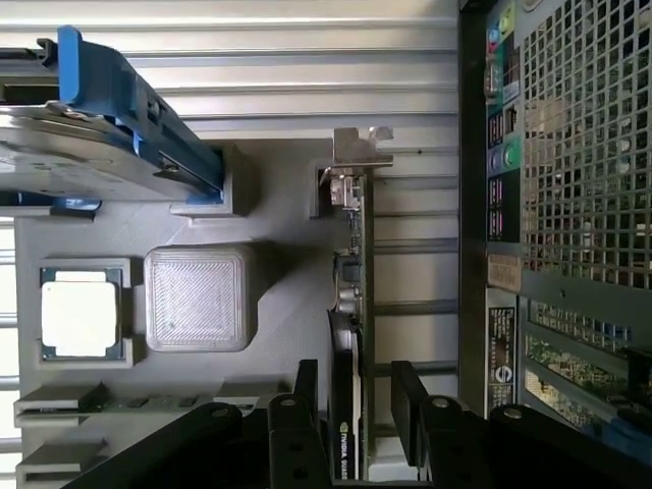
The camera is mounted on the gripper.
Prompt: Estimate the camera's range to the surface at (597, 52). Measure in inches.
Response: Roughly 5.6 in.

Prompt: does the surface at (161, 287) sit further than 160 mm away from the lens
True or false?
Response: false

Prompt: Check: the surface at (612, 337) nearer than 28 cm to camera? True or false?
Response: true

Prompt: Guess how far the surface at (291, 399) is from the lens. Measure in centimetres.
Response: Approximately 10.7 cm.

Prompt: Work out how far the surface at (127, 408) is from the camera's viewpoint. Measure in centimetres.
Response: Looks like 23.0 cm.

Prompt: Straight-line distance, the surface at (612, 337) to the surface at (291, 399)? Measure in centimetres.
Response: My estimate is 11.3 cm.

